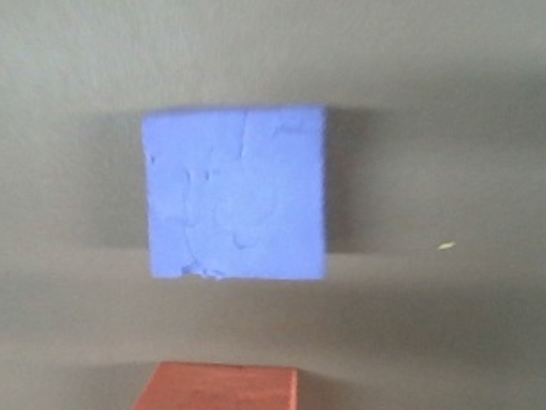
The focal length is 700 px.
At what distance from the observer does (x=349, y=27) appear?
0.925 ft

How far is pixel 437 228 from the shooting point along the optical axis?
0.966 feet

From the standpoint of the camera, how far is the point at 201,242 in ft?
0.792

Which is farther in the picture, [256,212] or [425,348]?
[425,348]

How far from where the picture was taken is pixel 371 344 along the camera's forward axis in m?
0.306

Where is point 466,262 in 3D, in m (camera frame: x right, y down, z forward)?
(0.079, 0.024, 0.296)

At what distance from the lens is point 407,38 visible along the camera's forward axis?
281 millimetres

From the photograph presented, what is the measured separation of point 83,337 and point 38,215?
0.060 meters

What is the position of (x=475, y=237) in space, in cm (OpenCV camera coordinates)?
(8.1, 1.3, 29.4)

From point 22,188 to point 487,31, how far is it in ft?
0.670

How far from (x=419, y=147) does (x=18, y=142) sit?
17.1 cm

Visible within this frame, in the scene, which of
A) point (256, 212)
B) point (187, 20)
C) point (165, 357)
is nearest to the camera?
point (256, 212)

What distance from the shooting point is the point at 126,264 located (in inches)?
12.05

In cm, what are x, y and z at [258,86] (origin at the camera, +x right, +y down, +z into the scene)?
(-0.7, -4.8, 28.8)

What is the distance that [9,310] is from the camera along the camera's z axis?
12.34 inches

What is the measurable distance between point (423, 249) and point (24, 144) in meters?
0.178

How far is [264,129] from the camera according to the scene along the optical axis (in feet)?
0.765

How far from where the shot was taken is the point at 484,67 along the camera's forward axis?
0.282 metres

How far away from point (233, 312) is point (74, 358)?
80 millimetres

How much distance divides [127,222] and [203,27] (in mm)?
89

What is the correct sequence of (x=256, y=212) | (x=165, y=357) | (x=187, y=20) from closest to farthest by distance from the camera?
(x=256, y=212)
(x=187, y=20)
(x=165, y=357)

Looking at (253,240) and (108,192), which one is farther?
(108,192)
